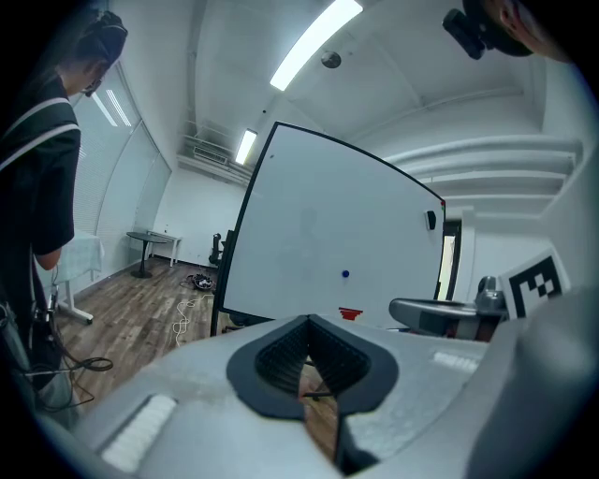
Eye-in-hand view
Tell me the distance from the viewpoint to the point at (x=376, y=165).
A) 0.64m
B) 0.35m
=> A) 0.64m
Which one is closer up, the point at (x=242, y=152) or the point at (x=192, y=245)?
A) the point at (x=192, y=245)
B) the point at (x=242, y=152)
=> B) the point at (x=242, y=152)
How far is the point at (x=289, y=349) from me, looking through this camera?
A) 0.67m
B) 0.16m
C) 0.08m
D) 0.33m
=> C) 0.08m
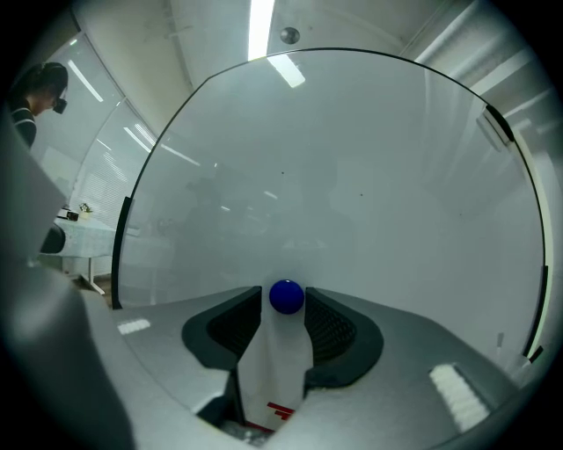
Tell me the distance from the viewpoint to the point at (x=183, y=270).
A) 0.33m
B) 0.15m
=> B) 0.15m
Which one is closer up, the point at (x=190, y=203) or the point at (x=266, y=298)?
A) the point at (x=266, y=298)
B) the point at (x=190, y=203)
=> A) the point at (x=266, y=298)
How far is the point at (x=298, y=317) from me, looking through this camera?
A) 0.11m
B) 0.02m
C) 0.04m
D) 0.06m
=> A) 0.11m
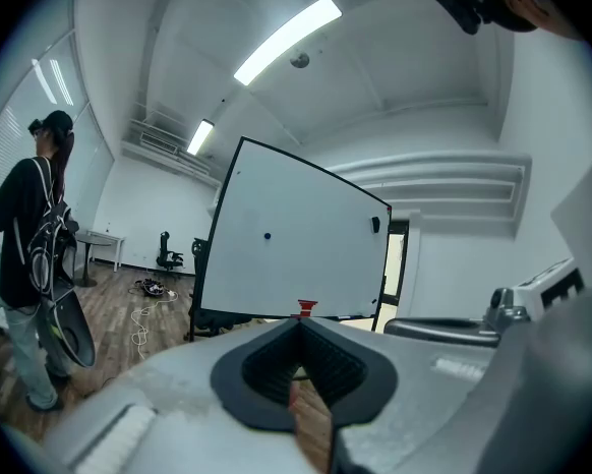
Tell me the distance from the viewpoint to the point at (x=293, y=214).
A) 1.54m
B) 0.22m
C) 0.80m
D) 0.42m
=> C) 0.80m
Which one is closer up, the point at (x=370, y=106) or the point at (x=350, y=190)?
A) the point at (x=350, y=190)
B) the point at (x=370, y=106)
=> A) the point at (x=350, y=190)
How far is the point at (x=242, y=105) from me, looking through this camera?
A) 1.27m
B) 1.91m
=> B) 1.91m
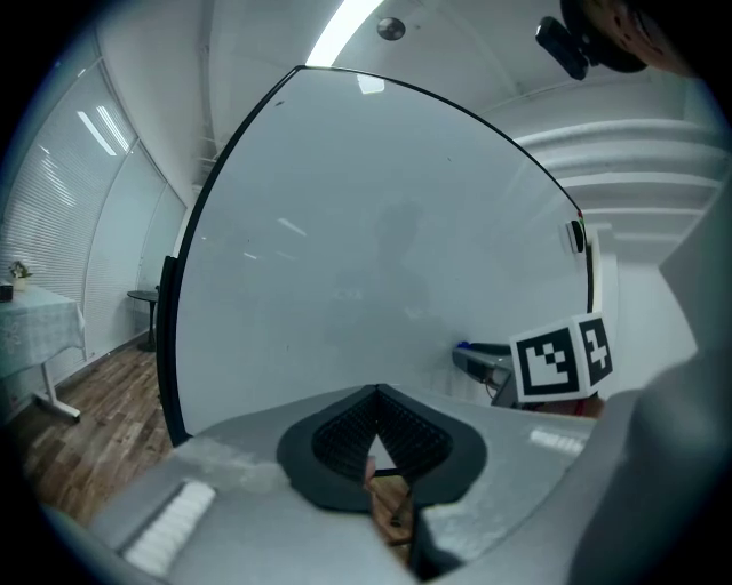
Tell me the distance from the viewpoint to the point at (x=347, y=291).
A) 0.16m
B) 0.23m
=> B) 0.23m
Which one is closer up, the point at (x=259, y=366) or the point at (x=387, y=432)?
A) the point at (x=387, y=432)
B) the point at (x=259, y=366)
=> A) the point at (x=387, y=432)
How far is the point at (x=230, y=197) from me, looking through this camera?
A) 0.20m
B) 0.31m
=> A) 0.20m
